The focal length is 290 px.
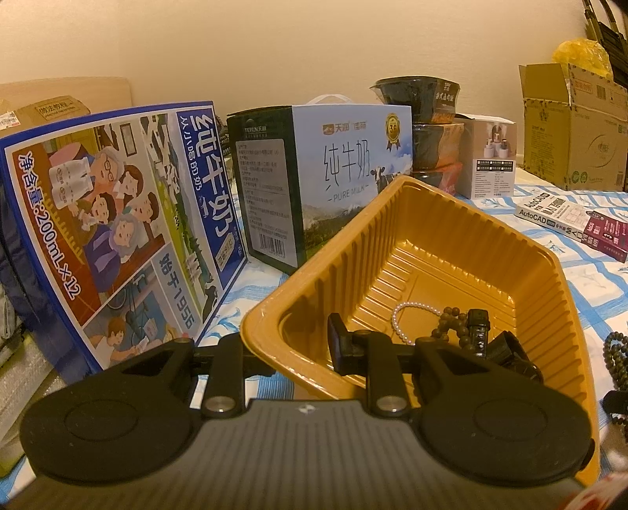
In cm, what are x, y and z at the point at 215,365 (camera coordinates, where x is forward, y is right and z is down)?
(7.8, -2.6, 3.5)

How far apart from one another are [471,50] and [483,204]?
898mm

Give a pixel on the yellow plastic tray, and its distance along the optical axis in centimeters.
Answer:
(443,195), 28.8 centimeters

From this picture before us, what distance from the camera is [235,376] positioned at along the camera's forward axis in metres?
0.07

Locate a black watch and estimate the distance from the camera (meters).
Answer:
(481,325), 0.183 meters

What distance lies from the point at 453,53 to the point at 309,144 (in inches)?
44.39

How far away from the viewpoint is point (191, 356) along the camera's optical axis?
0.09m

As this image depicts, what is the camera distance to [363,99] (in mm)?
1047

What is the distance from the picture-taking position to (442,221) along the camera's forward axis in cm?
29.5

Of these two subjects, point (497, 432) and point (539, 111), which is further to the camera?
point (539, 111)

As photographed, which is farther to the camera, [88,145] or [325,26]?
[325,26]

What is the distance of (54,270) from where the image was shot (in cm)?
11.8

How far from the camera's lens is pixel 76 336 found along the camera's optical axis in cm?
12.9

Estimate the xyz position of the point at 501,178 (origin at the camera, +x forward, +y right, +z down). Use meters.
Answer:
(0.549, 0.450, -0.159)

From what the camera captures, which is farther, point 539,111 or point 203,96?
point 203,96

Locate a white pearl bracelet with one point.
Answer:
[412, 311]

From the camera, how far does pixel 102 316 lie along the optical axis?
15.2 centimetres

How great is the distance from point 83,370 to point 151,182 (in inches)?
6.16

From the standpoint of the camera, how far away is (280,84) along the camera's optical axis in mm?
1038

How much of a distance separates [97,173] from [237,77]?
1.10 m
